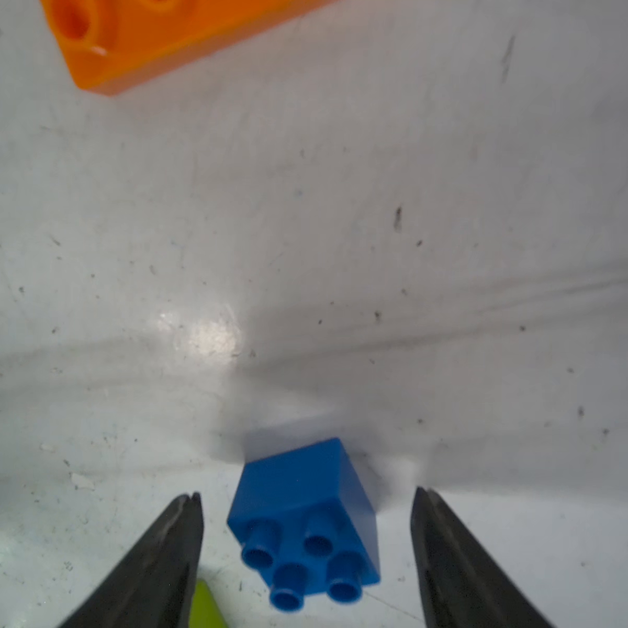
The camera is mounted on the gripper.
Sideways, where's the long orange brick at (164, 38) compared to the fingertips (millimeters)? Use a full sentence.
Lining my fingers up with the long orange brick at (164, 38) takes a sideways move of 25 mm to the left.
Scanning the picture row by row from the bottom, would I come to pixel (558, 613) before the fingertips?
Yes.
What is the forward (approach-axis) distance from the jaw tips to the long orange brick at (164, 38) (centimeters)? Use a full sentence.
The approach-axis offset between the TCP and the long orange brick at (164, 38) is 1.2 cm.
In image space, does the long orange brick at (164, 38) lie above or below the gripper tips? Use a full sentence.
In the picture, the long orange brick at (164, 38) is above the gripper tips.
